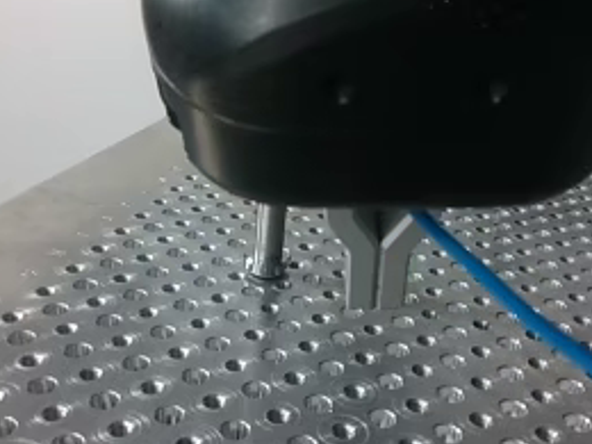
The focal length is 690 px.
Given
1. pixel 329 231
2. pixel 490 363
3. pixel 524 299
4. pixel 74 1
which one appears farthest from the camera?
pixel 74 1

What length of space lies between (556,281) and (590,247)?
5.3 cm

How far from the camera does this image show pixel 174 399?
20.9 cm

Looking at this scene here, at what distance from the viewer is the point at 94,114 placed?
1340mm

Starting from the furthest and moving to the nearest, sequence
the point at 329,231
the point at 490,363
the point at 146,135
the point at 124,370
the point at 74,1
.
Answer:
the point at 74,1, the point at 146,135, the point at 329,231, the point at 490,363, the point at 124,370

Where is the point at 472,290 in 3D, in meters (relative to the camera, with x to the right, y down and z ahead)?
(0.075, 0.029, 0.291)

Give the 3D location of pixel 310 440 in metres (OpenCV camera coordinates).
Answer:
(0.004, 0.063, 0.197)

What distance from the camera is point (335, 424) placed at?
20.4 cm

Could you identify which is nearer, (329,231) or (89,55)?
(329,231)

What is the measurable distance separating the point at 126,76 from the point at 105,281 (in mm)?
1084

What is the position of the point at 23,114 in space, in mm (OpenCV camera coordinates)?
(-525, -206, 1380)

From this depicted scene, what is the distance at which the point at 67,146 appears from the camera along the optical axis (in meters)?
1.38

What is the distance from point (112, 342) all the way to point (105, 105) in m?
1.16

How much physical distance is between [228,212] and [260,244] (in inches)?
2.68

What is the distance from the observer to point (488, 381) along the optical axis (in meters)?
0.23

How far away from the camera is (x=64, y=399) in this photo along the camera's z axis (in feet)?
0.67

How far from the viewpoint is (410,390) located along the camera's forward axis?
223 mm

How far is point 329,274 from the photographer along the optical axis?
0.29m

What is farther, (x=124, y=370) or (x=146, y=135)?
(x=146, y=135)

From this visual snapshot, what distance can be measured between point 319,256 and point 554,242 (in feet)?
0.42

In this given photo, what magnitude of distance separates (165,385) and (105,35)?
115.8 centimetres

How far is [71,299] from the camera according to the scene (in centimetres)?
25.7

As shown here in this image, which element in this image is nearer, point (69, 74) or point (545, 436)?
point (545, 436)
